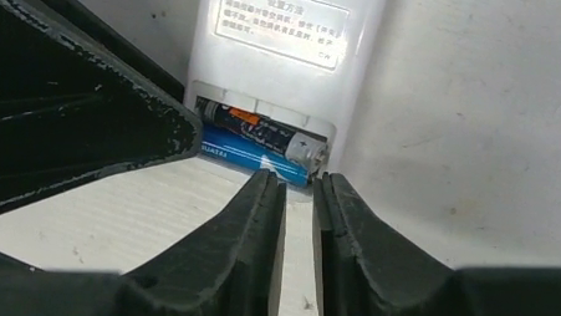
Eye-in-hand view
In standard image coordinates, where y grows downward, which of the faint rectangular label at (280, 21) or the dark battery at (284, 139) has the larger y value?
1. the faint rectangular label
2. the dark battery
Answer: 2.
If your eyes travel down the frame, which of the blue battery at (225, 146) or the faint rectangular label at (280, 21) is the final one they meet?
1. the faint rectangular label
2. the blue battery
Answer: 2.
